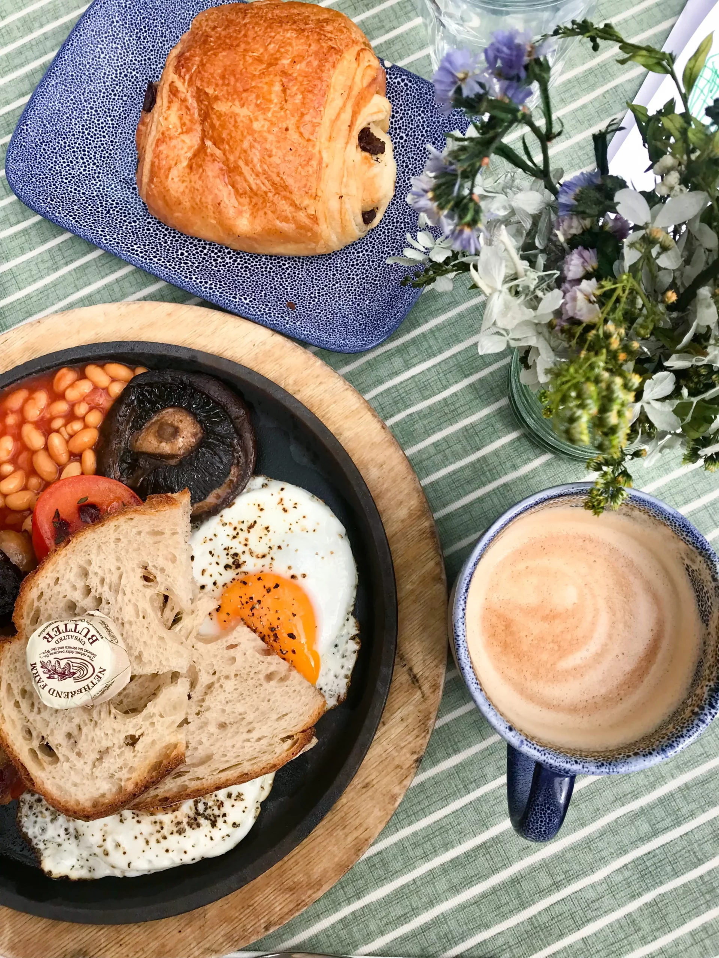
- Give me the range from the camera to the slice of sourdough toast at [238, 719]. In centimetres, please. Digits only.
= 38.4
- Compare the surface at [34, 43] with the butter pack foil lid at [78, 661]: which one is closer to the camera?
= butter pack foil lid at [78, 661]
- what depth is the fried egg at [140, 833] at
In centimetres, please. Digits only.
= 39.3
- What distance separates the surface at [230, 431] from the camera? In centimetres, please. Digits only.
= 40.0
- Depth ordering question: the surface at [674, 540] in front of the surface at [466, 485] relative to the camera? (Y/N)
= Y.
